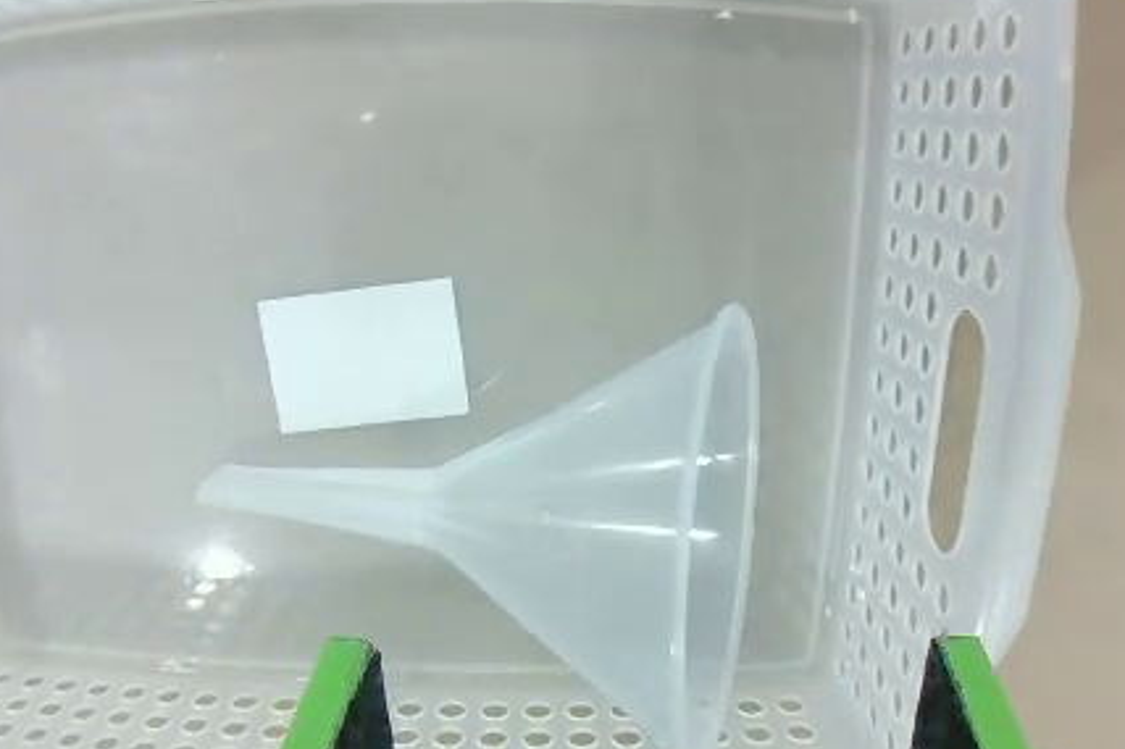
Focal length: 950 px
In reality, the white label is 1.4 inches wide.
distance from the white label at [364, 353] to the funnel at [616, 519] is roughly 3.0 inches
